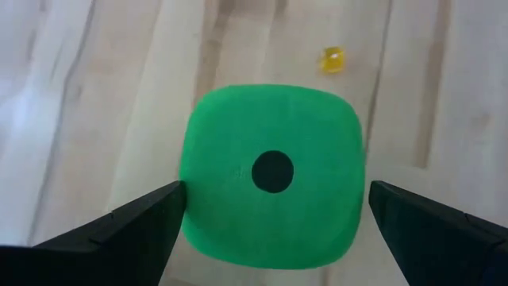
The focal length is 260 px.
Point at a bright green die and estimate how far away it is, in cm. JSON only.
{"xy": [270, 175], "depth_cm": 10.4}
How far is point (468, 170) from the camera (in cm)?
17.9
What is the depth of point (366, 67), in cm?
19.0
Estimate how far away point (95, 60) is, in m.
0.196
